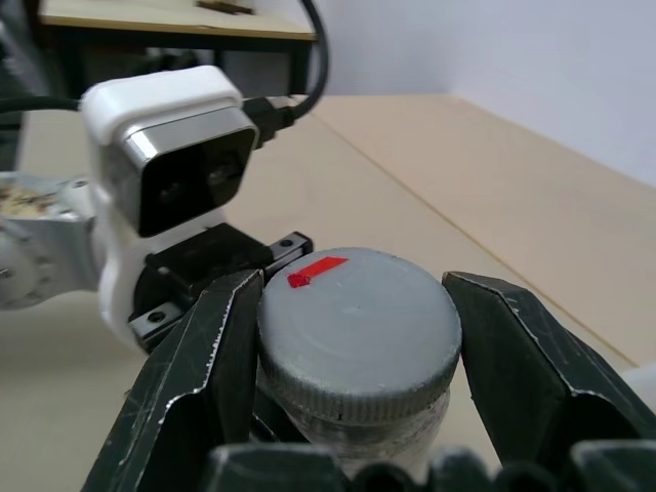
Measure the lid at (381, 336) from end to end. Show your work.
Real span ≈ 4.3 cm
Endpoints: (260, 336), (460, 336)
Span in the image = 460 - 260 = 200 px
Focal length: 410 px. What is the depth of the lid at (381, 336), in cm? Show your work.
Depth = focal length · real span / span in the image = 410 · 4.3 / 200 = 8.8 cm
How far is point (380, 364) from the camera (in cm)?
7.9
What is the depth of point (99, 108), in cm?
10.6
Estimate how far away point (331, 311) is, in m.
0.09
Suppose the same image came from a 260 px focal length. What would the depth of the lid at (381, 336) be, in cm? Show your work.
Depth = focal length · real span / span in the image = 260 · 4.3 / 200 = 5.6 cm
